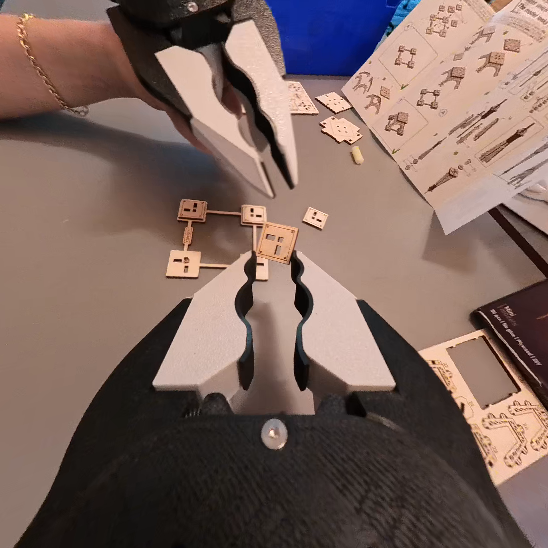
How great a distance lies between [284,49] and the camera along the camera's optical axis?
36.1cm

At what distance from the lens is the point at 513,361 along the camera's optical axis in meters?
0.200

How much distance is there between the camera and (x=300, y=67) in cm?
39.2

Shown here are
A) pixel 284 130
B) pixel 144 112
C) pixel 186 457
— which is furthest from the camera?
pixel 144 112

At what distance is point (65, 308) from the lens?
164 mm

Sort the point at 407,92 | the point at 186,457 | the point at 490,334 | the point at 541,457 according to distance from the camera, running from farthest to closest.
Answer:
1. the point at 407,92
2. the point at 490,334
3. the point at 541,457
4. the point at 186,457

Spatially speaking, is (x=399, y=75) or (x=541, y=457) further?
(x=399, y=75)

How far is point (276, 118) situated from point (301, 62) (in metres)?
0.355

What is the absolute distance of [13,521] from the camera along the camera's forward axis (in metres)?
0.115

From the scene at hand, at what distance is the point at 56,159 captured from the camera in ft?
0.743

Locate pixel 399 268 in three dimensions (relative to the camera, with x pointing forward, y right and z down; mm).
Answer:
(233, 127, -5)

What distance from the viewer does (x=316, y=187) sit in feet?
0.887

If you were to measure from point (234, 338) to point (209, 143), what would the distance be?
0.409 feet

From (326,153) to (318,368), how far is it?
309mm

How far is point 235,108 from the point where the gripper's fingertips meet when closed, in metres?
0.132

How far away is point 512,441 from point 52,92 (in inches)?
18.75

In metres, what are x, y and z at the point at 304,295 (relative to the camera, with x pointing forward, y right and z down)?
(0.100, 0.013, 0.009)

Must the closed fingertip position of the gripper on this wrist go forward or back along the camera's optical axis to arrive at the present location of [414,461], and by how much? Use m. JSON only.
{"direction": "back", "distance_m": 0.107}

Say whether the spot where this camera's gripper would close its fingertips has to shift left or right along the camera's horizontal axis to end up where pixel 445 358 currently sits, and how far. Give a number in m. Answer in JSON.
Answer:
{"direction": "right", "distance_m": 0.143}

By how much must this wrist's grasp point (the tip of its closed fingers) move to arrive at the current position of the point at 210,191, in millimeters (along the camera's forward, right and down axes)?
(88, -66, -72)

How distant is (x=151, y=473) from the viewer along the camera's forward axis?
4.4 centimetres

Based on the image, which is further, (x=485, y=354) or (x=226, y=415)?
(x=485, y=354)

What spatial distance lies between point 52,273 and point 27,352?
5.8 cm

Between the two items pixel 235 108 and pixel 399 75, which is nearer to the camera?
pixel 235 108

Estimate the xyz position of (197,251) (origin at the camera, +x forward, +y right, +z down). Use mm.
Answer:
(205, -68, -20)

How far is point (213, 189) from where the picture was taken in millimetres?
242

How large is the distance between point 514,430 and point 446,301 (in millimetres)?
104
